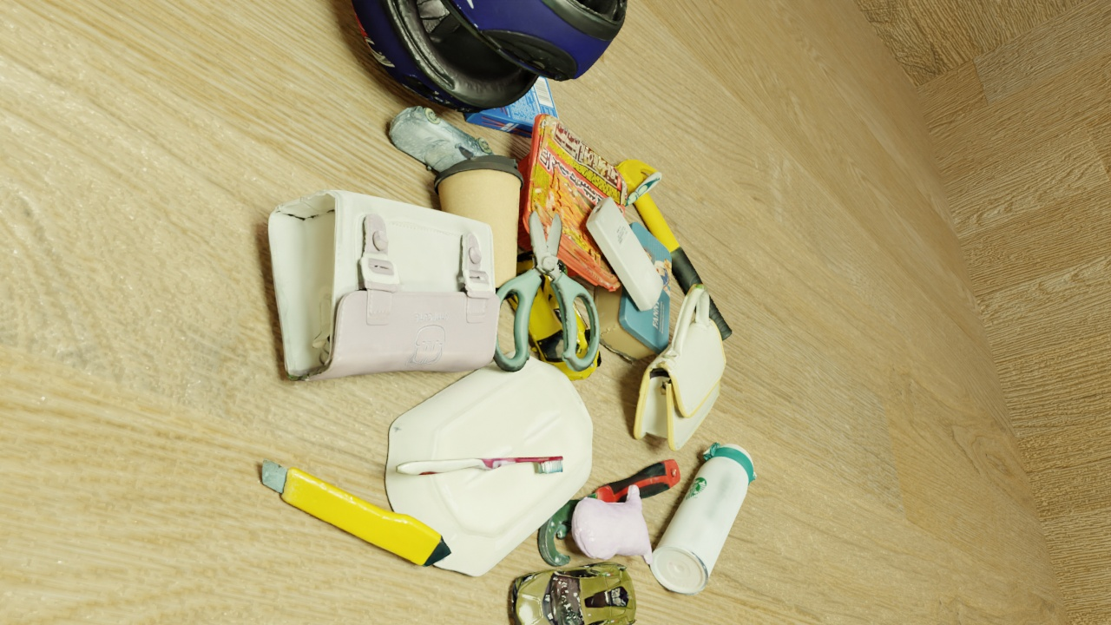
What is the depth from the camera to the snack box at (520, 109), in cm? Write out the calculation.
Edge pixels: (466, 121), (548, 81)
Physical size parallel to the image plane ≈ 11.2 cm
Apparent size = √((548 − 466)² + (121 − 81)²) = 91 px
Focal length ≈ 800 px
Distance from the camera = focal length × physical size / apparent size = 800 × 11.2 / 91 = 98.5 cm
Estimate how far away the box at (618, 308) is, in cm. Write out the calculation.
Edge pixels: (635, 222), (632, 360)
Physical size parallel to the image plane ≈ 17.5 cm
Apparent size = √((635 − 632)² + (360 − 222)²) = 138 px
Distance from the camera = focal length × physical size / apparent size = 800 × 17.5 / 138 = 101.4 cm
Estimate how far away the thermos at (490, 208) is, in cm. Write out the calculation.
Edge pixels: (496, 155), (496, 287)
Physical size parallel to the image plane ≈ 13.5 cm
Apparent size = 287 − 155 = 132 px
Distance from the camera = focal length × physical size / apparent size = 800 × 13.5 / 132 = 81.8 cm
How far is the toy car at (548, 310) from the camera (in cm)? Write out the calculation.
Edge pixels: (530, 253), (572, 380)
Physical size parallel to the image plane ≈ 14.4 cm
Apparent size = √((572 − 530)² + (380 − 253)²) = 134 px
Distance from the camera = focal length × physical size / apparent size = 800 × 14.4 / 134 = 86.0 cm
